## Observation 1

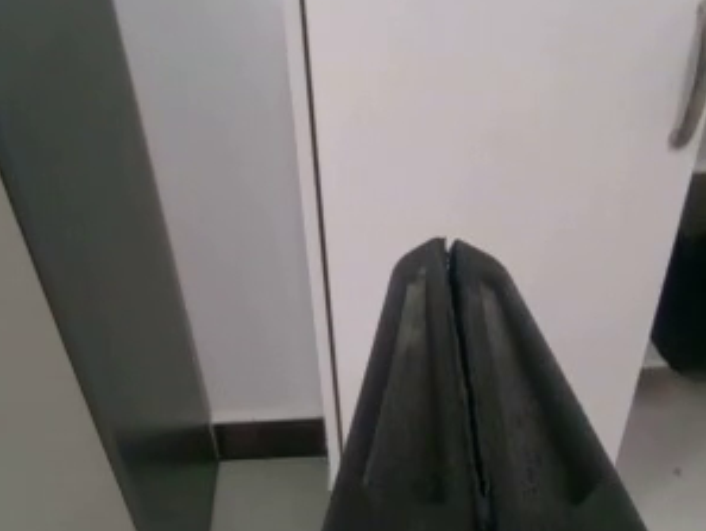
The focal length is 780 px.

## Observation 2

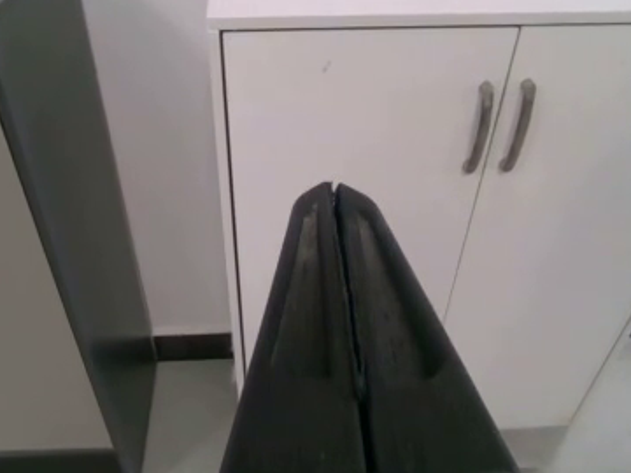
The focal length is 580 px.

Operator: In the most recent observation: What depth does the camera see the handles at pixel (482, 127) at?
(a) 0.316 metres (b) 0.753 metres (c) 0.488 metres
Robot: (c)
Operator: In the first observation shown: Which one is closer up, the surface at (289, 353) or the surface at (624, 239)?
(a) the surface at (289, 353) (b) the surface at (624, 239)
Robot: (b)
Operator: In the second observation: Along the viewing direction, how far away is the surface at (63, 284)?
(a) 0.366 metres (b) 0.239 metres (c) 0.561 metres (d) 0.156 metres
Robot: (c)
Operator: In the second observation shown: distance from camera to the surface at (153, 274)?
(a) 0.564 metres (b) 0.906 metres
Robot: (b)
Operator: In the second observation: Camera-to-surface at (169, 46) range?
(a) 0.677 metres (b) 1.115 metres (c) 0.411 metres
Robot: (a)
